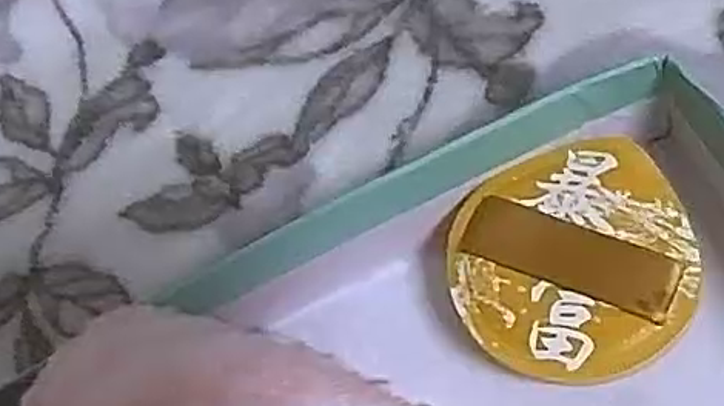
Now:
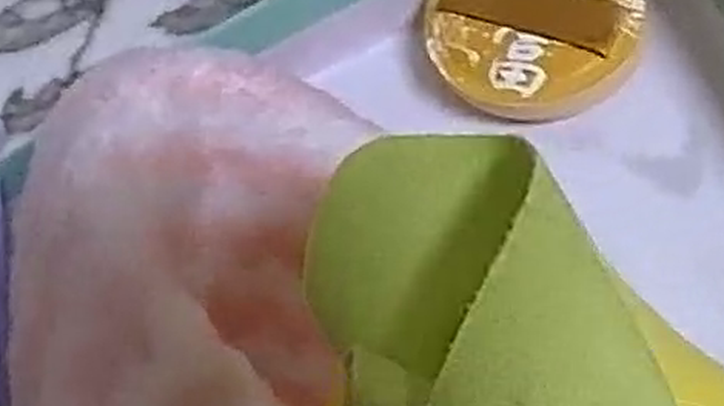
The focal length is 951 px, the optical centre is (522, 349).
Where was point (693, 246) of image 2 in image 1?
out of view
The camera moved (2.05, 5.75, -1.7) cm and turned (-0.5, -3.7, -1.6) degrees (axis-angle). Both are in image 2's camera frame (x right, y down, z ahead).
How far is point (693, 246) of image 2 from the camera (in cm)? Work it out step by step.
In image 1: out of view, so can't triangulate
Depth ≈ 19.8 cm
